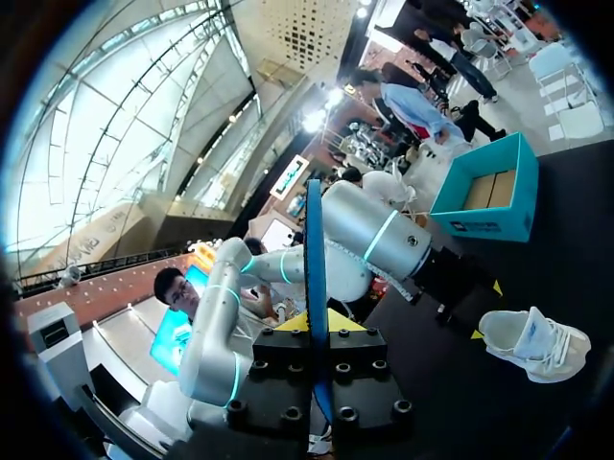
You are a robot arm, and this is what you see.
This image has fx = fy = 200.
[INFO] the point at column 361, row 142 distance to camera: 175.8 inches
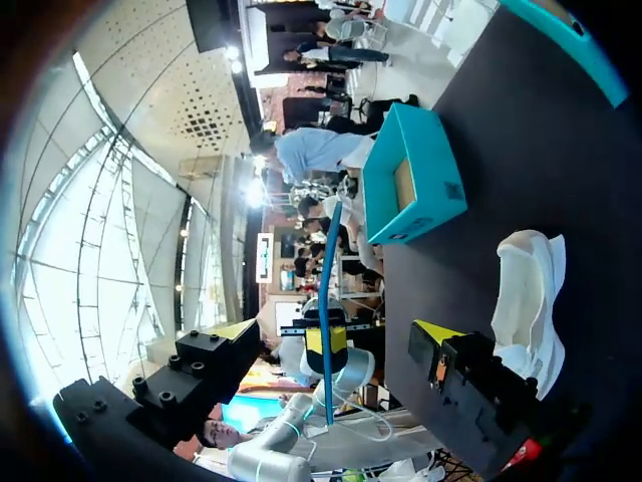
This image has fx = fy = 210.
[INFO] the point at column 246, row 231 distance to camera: 276.3 inches
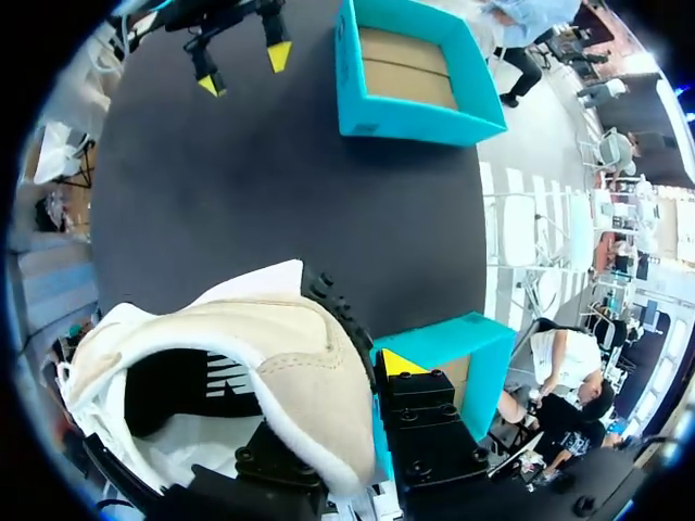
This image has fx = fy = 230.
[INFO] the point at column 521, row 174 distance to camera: 59.4 inches
